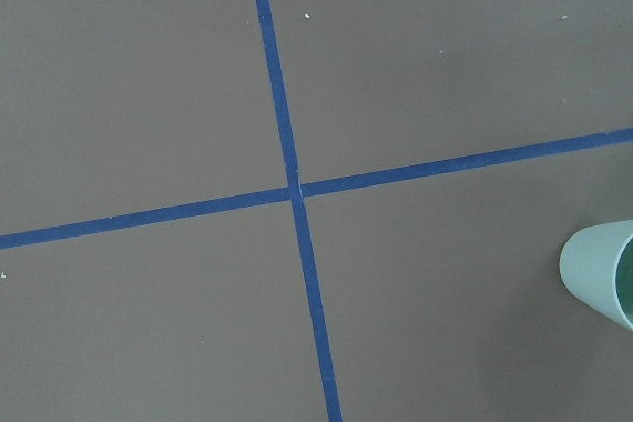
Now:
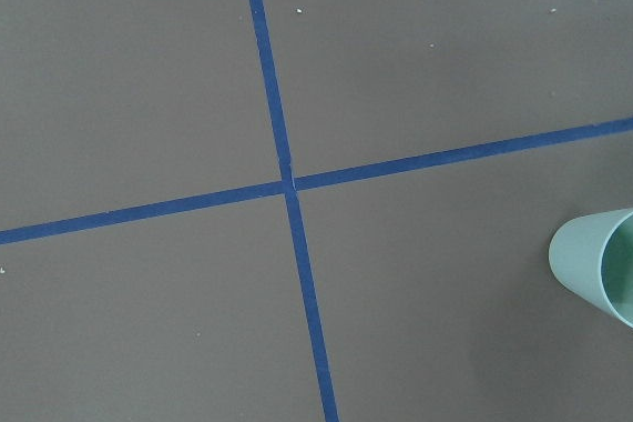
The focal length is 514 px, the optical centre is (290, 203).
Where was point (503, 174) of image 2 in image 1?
[513, 182]
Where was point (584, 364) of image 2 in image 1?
[595, 376]
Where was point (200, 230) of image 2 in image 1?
[204, 236]
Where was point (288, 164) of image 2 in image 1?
[295, 171]
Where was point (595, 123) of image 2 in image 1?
[606, 131]
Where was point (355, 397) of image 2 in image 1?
[361, 408]
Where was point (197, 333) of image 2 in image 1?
[201, 342]
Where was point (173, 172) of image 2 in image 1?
[178, 178]
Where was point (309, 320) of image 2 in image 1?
[315, 329]
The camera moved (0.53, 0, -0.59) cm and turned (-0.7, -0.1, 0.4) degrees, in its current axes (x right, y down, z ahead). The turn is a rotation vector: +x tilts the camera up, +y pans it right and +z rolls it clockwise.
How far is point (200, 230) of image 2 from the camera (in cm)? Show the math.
Match in image 1: (204, 236)
Lens distortion: small
Without the rotation = (204, 236) rotated by (0.7, 0.1, -0.4) degrees = (205, 230)
Shift in x = 205 - 200 = 5 px, too small to triangulate
Depth by eye ≈ 39.0 cm
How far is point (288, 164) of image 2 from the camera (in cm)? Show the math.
Match in image 1: (295, 171)
Lens distortion: small
Without the rotation = (295, 171) rotated by (0.7, 0.1, -0.4) degrees = (296, 165)
Shift in x = 296 - 288 = 8 px, too small to triangulate
Depth by eye ≈ 38.8 cm
